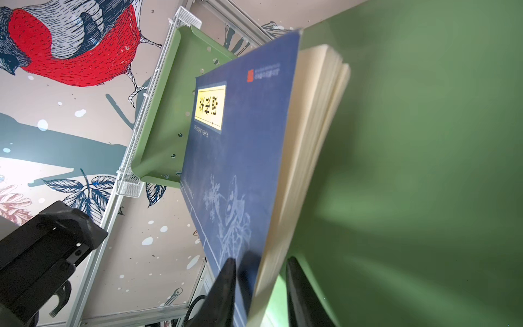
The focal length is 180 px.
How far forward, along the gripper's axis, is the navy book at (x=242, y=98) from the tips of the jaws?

5.3 cm

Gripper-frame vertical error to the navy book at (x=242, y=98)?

up by 6.9 cm

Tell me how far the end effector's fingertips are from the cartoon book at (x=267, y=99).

7.7 cm

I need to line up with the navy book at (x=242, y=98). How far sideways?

left by 0.9 cm

